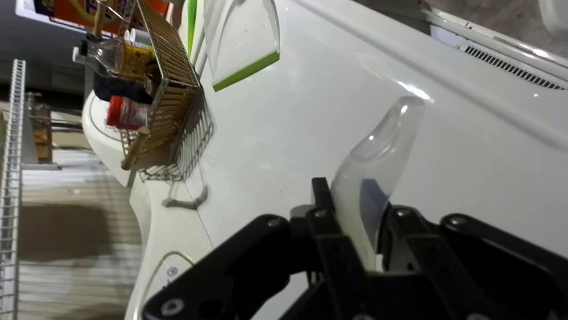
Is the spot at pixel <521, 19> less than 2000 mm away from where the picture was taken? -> yes
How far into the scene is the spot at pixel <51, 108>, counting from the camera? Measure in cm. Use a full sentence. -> Relative to the camera, the spot at pixel <51, 108> sits at a depth of 134.5 cm.
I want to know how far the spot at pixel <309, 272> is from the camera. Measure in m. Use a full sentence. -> From the viewpoint of this photo, the spot at pixel <309, 272> is 0.122 m away.
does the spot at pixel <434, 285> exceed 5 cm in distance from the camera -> yes
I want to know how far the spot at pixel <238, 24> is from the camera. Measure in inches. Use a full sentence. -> The camera is separated from the spot at pixel <238, 24> by 22.9 in.
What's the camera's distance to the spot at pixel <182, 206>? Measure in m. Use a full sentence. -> From the viewpoint of this photo, the spot at pixel <182, 206> is 0.683 m away.
